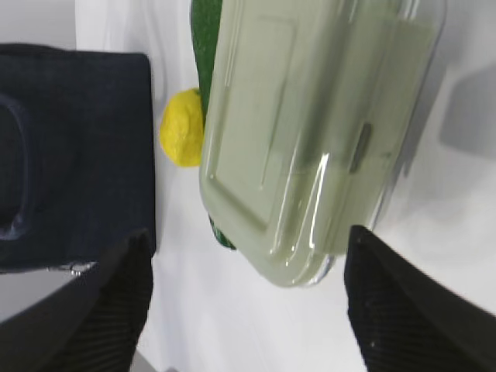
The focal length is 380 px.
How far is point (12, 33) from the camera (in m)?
0.869
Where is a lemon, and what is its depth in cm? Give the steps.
Pixel: (181, 128)
Endpoints: (181, 92), (181, 166)
Size in pixels = 166 - 92 = 74 px
True size ≈ 5.8 cm
Depth = focal length · true size / size in pixels = 380 · 5.8 / 74 = 29.8 cm
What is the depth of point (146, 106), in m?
0.419
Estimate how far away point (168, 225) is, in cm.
40.6
